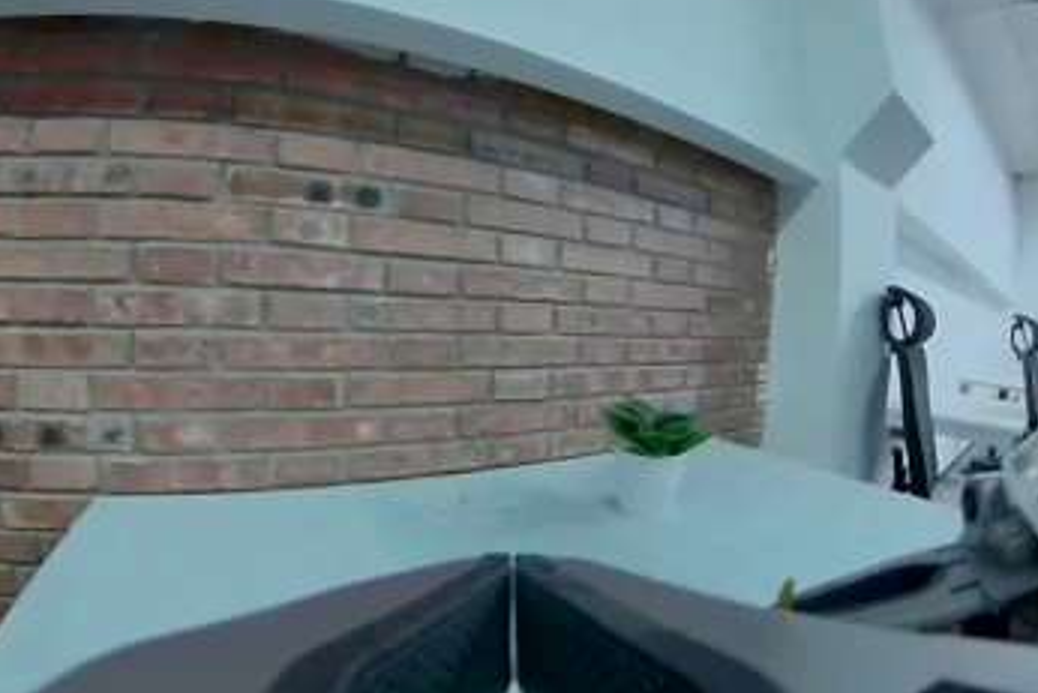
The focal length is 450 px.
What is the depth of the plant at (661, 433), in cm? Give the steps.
Actual size ≈ 13.8 cm
Endpoints: (605, 419), (701, 443)
Size in pixels = √((701 - 605)² + (443 - 419)²) = 99 px
Depth = focal length × actual size / size in pixels = 450 × 13.8 / 99 = 62.7 cm
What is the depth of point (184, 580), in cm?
37.1
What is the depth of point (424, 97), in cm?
66.5
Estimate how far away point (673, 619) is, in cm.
7.0
